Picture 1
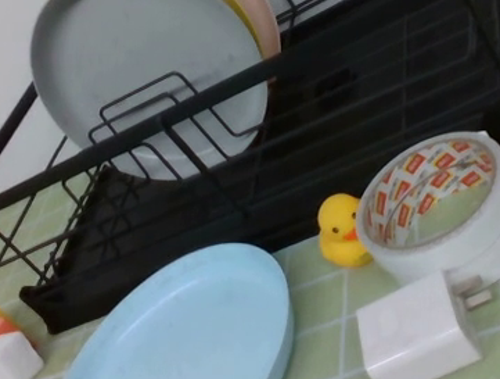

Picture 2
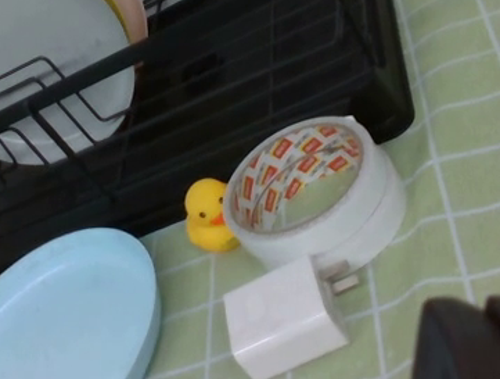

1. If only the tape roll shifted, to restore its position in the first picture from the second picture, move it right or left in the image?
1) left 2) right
2) right
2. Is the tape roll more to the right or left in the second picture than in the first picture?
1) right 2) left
2) left
